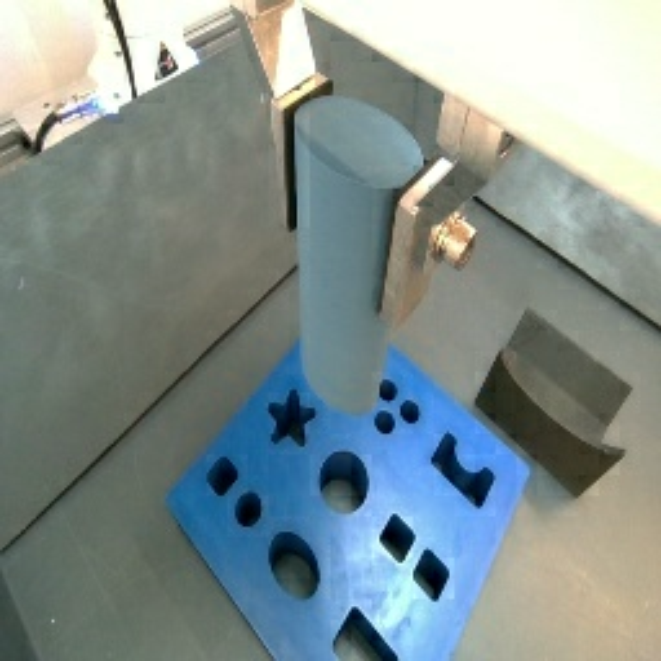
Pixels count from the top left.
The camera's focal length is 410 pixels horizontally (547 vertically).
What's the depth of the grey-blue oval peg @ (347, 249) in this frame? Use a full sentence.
The distance between the camera and the grey-blue oval peg @ (347, 249) comes out to 13.7 centimeters.
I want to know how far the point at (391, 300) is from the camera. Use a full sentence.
From the lens, the point at (391, 300) is about 14.0 centimeters away.
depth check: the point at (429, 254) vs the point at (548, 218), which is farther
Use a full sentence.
Of the point at (429, 254) and the point at (548, 218), the one farther from the camera is the point at (548, 218).
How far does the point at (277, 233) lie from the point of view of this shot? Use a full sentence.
The point at (277, 233) is at a depth of 51.2 centimeters.
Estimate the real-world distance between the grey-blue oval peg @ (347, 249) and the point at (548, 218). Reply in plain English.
Straight-line distance, the grey-blue oval peg @ (347, 249) to the point at (548, 218): 54.1 centimeters.
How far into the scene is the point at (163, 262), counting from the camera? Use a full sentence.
Along the camera's viewing axis, the point at (163, 262) is 42.9 centimeters out.
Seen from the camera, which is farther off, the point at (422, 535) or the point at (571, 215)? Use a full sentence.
Depth comparison of the point at (422, 535) and the point at (571, 215): the farther is the point at (571, 215).
